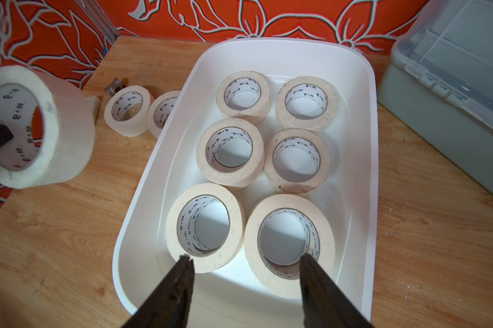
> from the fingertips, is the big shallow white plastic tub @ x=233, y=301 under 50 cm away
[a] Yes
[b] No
a
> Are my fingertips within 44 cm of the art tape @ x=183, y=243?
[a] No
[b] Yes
b
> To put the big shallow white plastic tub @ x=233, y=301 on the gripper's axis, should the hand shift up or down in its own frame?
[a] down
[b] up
a
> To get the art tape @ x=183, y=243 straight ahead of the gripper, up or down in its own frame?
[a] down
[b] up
a
